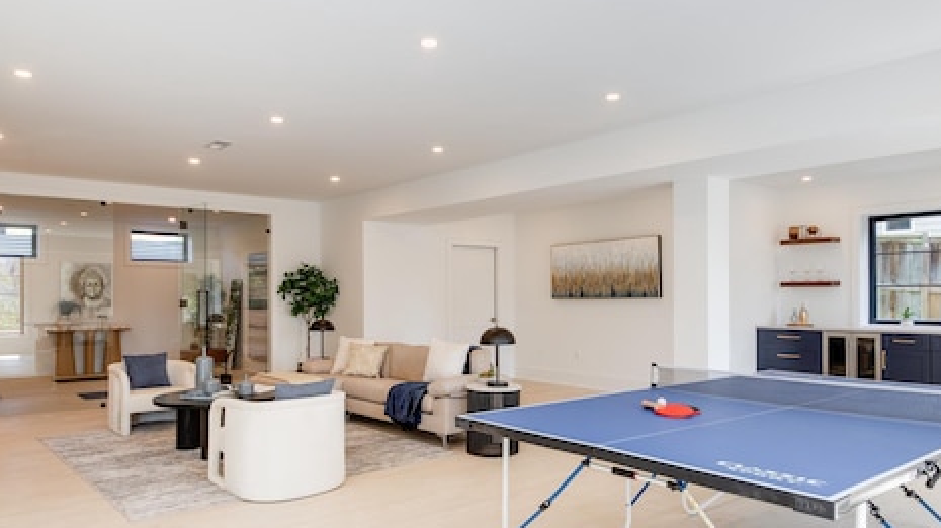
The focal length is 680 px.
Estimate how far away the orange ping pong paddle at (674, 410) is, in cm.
300.8
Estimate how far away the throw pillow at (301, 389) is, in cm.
464.5
